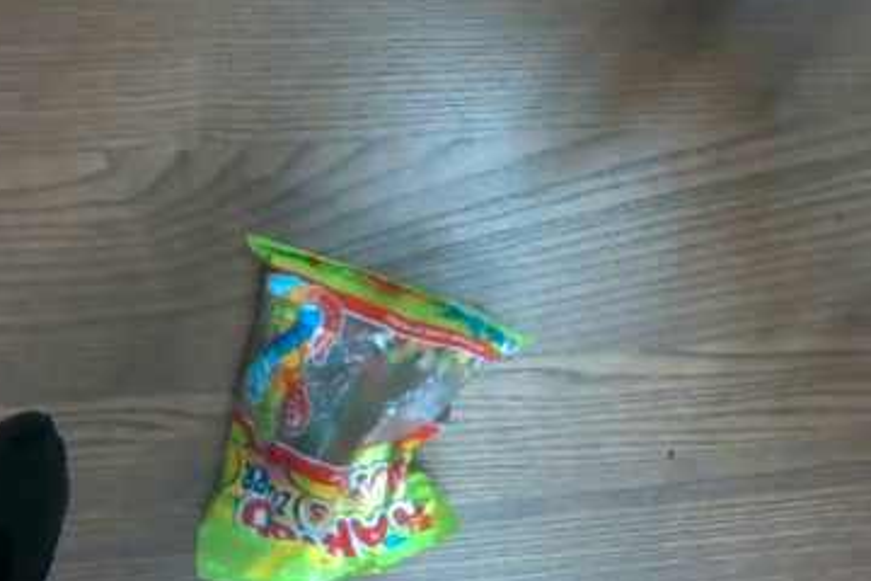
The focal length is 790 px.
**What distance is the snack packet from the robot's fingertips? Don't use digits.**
two hundred eighty millimetres

